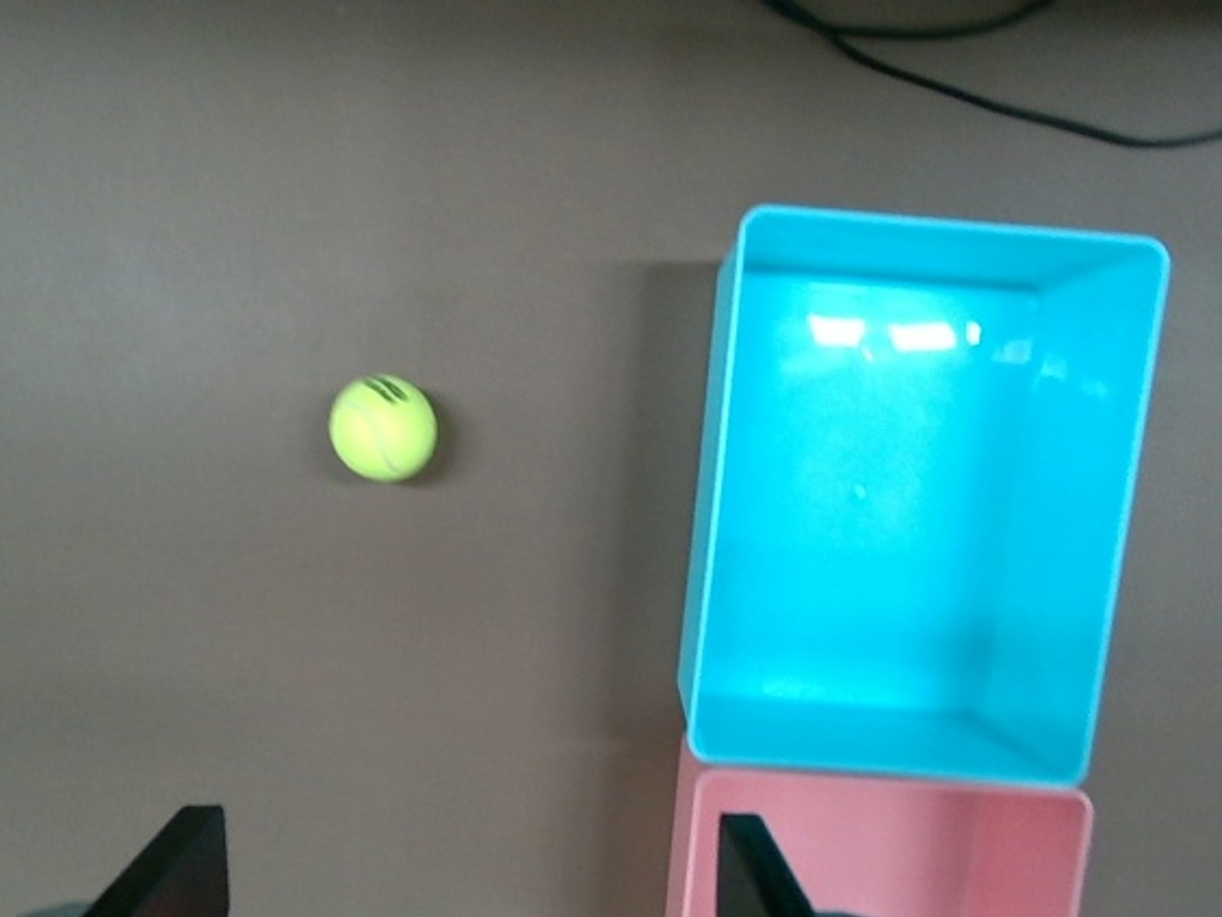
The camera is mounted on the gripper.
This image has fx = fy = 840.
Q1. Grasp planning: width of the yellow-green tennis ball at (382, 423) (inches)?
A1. 2.6

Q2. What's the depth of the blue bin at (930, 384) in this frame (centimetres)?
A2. 57.0

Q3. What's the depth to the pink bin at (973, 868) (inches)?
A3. 23.7

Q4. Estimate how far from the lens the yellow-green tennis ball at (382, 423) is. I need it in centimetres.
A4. 51.8

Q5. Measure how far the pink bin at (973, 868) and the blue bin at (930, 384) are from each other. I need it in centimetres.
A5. 34.9

